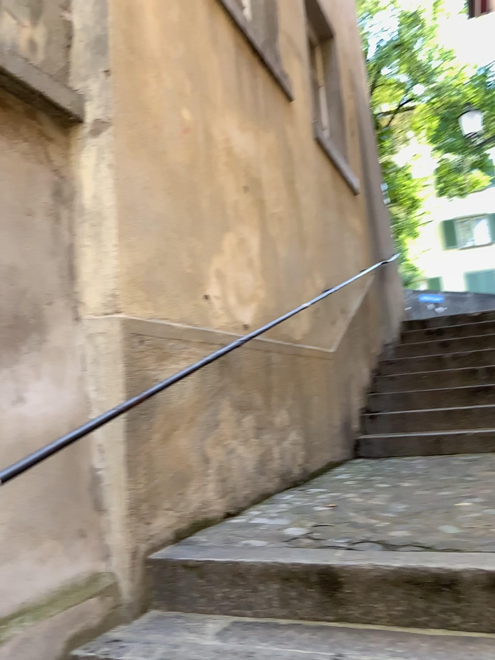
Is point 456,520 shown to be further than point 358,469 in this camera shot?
No

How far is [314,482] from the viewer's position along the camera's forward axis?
2822mm

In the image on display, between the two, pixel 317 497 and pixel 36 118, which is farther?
pixel 317 497

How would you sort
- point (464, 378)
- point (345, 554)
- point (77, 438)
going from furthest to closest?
point (464, 378) > point (345, 554) > point (77, 438)

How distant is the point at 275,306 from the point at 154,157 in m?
1.22

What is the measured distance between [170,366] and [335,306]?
235 centimetres

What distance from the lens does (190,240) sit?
229 cm

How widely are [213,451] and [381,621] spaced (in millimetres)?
924

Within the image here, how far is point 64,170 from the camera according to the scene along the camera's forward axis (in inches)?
74.8

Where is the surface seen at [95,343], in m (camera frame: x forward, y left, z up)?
(1.77, 0.49, -0.05)

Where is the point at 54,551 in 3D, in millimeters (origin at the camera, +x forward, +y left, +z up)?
(1485, 524, -603)

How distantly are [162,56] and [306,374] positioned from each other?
189 cm

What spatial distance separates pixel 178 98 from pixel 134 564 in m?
1.86

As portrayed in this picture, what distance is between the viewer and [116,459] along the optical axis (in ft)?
5.64

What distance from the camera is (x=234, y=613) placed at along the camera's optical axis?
5.16ft

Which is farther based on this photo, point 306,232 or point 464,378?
point 464,378

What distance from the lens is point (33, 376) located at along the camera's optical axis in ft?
5.24

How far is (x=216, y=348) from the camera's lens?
230 cm

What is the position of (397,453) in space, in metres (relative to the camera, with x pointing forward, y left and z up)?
(3.74, -1.01, -0.85)

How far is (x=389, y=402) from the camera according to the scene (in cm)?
447

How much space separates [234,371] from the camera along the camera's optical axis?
2.45 metres

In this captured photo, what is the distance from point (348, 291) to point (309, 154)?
113 centimetres

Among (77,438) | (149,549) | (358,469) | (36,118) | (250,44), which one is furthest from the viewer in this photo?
(250,44)
